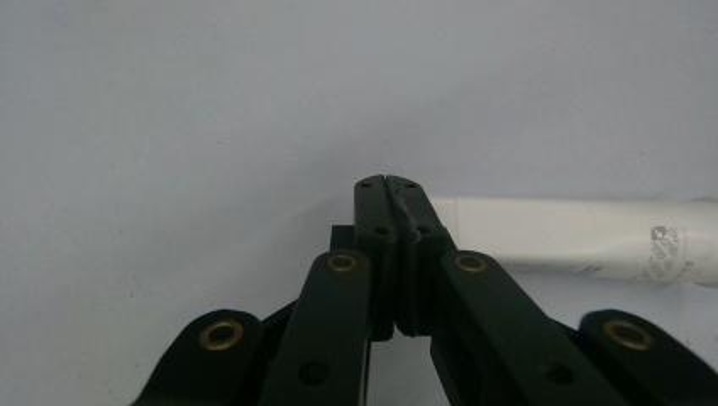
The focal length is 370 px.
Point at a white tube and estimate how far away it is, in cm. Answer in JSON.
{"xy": [647, 241], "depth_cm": 9.8}
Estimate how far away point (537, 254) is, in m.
0.101
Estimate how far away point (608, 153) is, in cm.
13.5
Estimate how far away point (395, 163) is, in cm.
13.4
